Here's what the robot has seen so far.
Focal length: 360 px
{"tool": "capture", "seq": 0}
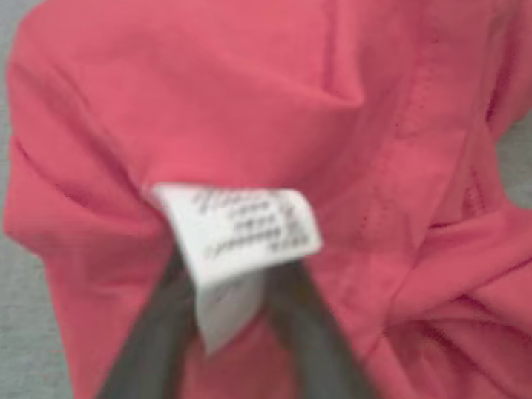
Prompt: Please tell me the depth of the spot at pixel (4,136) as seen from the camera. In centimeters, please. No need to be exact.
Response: 17 cm

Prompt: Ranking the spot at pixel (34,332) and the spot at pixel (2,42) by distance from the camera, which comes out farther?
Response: the spot at pixel (2,42)

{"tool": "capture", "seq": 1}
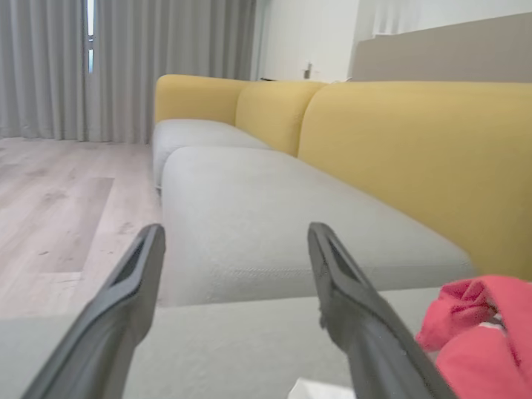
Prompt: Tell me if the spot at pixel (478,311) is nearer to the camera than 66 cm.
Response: yep

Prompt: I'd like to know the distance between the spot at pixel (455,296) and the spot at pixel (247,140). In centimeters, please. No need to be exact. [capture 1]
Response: 159 cm

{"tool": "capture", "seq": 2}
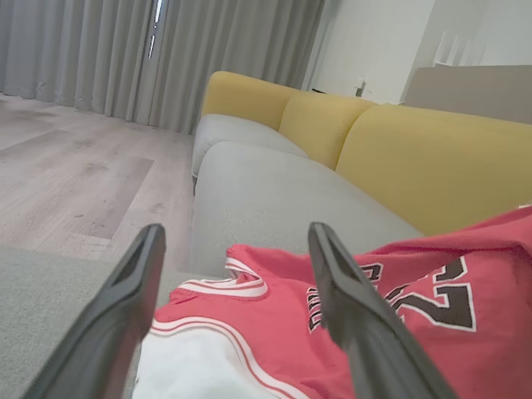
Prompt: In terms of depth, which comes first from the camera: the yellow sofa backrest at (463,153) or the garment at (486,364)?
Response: the garment

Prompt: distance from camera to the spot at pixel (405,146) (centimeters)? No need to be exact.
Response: 125 cm

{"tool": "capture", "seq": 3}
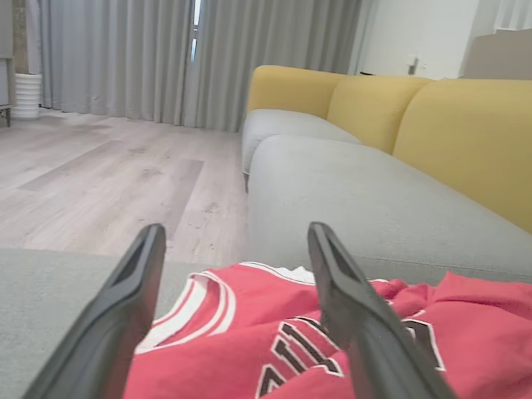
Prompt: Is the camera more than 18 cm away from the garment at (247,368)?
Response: yep

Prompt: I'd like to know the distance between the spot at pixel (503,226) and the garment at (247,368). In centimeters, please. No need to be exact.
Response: 77 cm

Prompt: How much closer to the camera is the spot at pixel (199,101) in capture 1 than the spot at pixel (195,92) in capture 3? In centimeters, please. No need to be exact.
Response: 83 cm

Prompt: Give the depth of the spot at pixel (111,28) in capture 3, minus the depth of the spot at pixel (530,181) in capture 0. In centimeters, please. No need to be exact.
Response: 313 cm

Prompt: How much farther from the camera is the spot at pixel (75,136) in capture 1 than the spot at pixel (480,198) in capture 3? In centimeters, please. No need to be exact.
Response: 219 cm

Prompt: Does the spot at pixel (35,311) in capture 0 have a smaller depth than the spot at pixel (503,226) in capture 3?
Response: yep

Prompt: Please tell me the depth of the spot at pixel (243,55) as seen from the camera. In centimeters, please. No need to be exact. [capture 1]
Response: 354 cm

